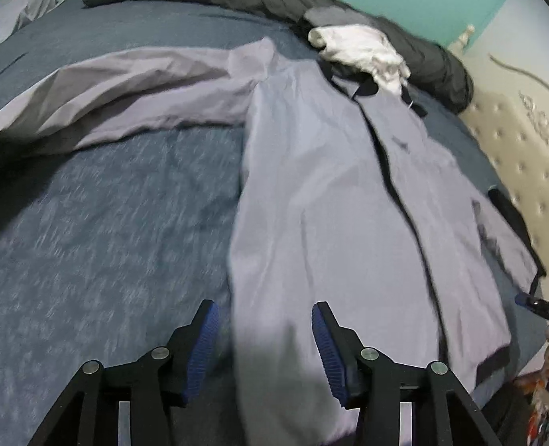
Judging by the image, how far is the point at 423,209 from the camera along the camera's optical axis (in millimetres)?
324

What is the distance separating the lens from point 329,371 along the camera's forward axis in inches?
3.07

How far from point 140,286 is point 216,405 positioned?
10.0 centimetres

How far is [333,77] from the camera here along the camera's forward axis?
47.3 cm

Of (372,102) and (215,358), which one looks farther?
(372,102)

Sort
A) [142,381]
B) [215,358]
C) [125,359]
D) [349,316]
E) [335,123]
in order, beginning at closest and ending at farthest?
1. [142,381]
2. [125,359]
3. [215,358]
4. [349,316]
5. [335,123]

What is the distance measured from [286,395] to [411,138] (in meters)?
0.506

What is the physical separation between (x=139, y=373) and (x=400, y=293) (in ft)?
0.792

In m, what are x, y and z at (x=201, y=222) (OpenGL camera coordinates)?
(-0.062, 0.001, -0.205)

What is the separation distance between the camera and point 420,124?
1.610 feet

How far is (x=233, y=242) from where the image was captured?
7.38 inches

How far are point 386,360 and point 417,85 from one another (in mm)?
1216

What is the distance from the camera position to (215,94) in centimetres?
24.4

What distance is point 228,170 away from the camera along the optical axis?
9.49 inches

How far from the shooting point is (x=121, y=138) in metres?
0.203

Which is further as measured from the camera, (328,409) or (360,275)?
(360,275)

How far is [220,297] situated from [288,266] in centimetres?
6.0

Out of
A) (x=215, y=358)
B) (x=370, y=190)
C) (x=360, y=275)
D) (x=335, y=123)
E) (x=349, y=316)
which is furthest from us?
(x=335, y=123)

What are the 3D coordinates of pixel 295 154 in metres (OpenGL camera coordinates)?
(0.024, 0.078, -0.274)

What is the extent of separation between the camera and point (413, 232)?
0.953 feet

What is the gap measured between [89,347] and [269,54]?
0.430m

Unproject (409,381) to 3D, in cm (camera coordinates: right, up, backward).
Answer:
(4.6, -5.1, -6.0)

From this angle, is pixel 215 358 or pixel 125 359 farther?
pixel 215 358
